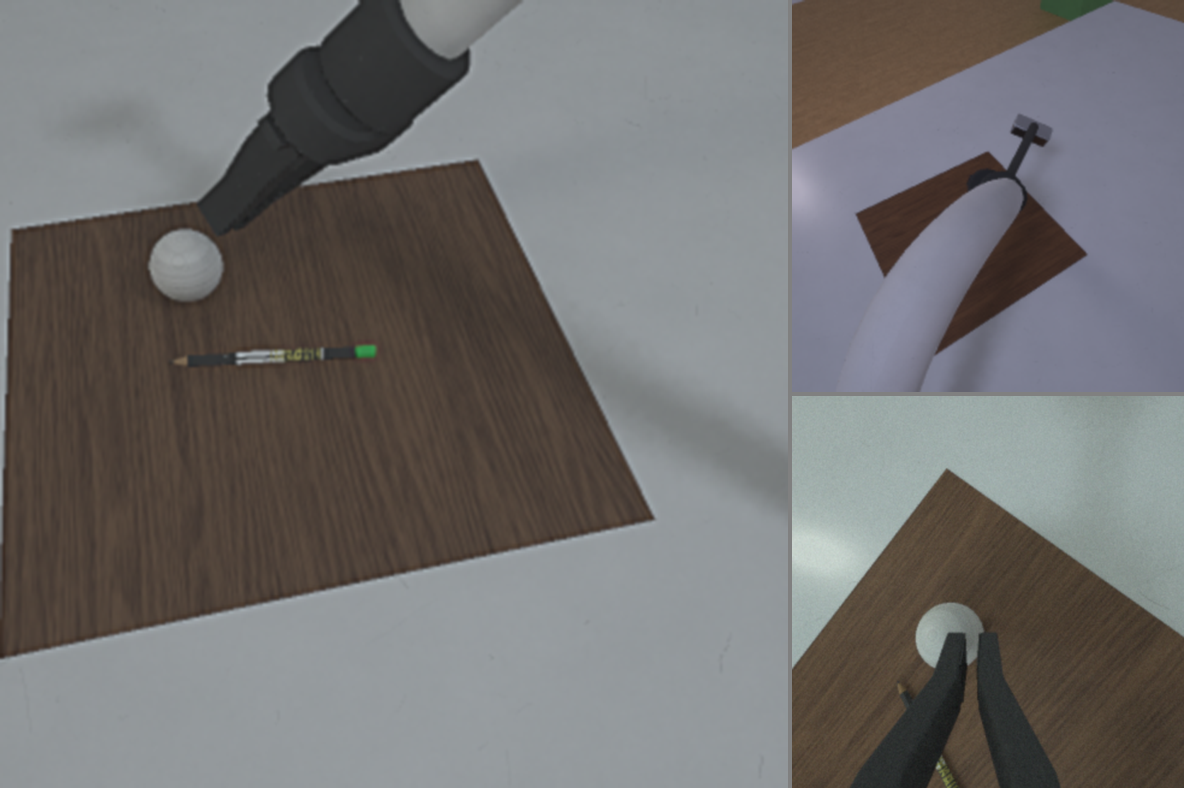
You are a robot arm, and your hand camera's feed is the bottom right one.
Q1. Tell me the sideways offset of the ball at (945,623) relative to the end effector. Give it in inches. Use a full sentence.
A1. The TCP must translate sideways to align with the ball at (945,623), by 0.7 in to the left.

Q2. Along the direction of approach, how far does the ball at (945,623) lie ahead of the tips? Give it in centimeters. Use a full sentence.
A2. In the pointing direction, the distance still to close between the jaws and the ball at (945,623) is 1.8 cm.

